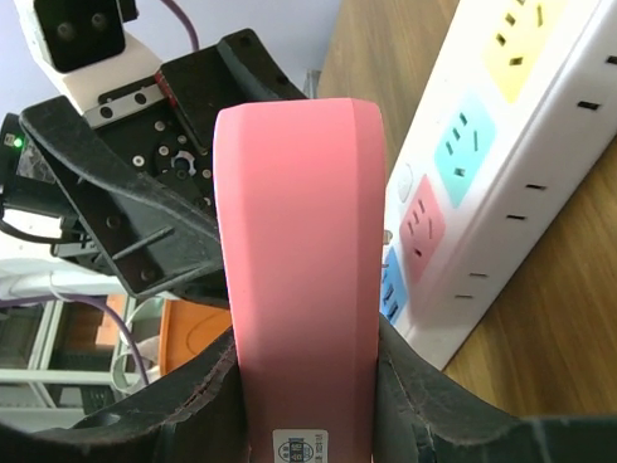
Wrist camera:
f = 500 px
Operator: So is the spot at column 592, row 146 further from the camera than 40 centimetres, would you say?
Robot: no
